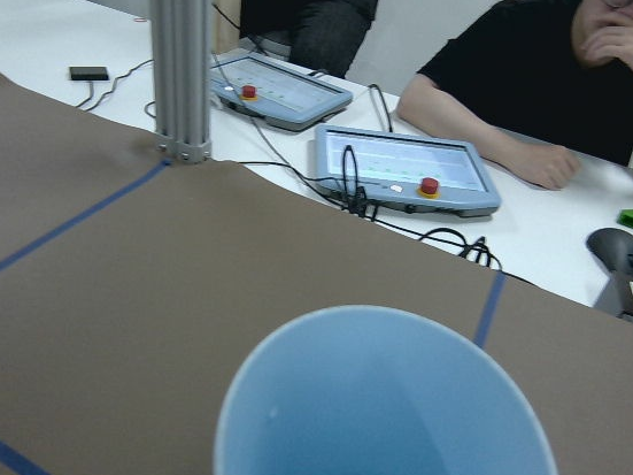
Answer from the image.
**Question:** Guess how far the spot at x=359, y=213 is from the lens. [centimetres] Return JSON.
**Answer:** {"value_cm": 76.8}

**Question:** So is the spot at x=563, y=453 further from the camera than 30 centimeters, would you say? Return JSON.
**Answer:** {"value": true}

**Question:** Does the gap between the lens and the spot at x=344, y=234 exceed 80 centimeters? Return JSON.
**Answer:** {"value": false}

